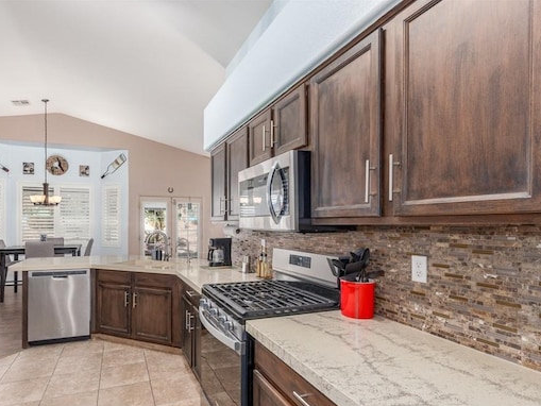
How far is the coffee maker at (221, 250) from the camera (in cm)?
354.0
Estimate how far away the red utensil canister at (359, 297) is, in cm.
159.6
